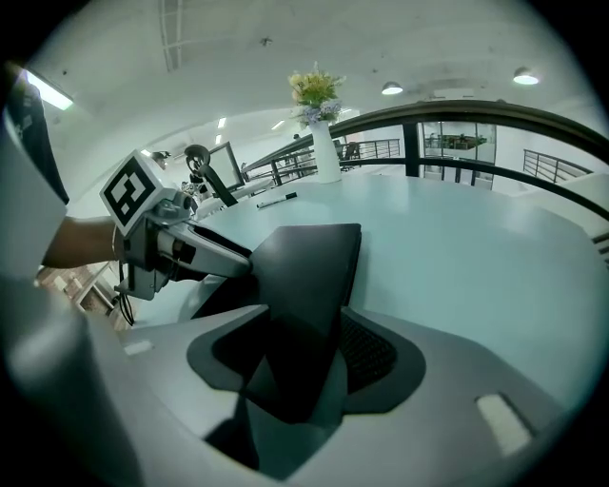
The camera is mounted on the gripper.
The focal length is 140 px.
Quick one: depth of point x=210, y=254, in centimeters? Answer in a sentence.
Point x=210, y=254 lies at roughly 12.8 centimeters from the camera.
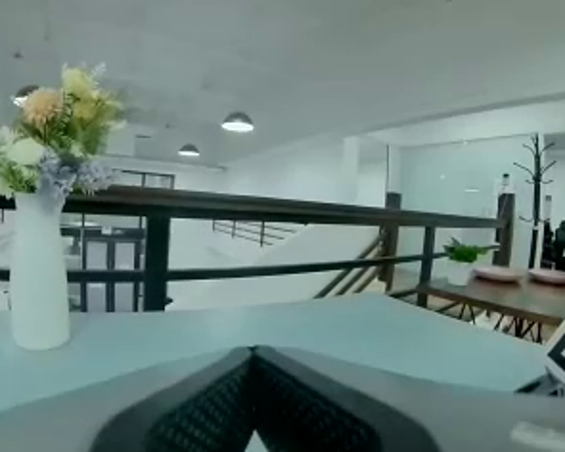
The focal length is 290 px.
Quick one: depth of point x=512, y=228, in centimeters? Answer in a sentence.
Point x=512, y=228 lies at roughly 227.8 centimeters from the camera.
